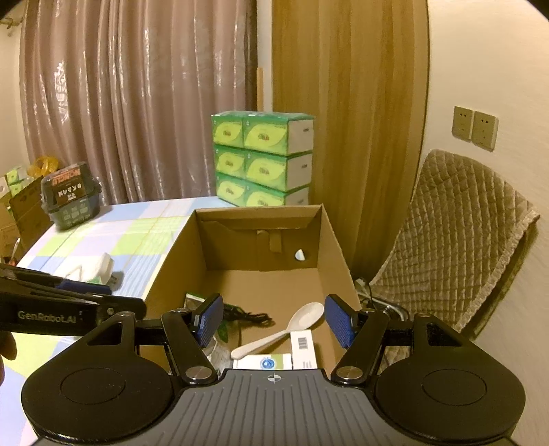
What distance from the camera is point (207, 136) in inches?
56.26

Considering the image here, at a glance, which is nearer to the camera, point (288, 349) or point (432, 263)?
point (288, 349)

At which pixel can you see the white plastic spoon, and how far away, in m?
(280,335), 0.335 m

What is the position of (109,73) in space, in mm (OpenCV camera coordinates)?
(-978, -982, 1080)

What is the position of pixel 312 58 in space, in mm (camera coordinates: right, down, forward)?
(106, -484, 567)

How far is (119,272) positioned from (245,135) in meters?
0.415

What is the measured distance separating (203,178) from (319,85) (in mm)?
1120

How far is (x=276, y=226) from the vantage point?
16.47 inches

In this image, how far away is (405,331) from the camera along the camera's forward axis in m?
0.078

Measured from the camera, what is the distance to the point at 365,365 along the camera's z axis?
59mm

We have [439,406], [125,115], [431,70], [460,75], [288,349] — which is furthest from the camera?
[125,115]

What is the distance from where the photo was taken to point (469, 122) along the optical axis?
1.589ft

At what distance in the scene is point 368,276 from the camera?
3.334 ft

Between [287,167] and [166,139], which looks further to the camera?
[166,139]

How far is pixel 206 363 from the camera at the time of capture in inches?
2.38

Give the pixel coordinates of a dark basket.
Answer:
(70, 199)

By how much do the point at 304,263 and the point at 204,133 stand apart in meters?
1.255

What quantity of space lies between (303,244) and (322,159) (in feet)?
1.267

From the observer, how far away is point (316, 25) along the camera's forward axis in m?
0.512
